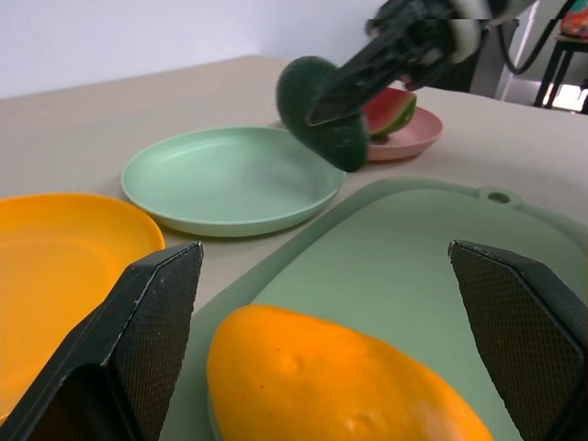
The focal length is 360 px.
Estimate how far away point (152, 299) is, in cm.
6.9
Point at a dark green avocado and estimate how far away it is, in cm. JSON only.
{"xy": [342, 140], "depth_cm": 28.5}
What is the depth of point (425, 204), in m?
0.31
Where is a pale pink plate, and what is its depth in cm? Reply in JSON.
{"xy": [395, 151], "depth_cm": 37.7}
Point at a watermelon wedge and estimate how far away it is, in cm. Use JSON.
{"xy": [390, 110], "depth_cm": 40.1}
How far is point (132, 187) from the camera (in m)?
0.31
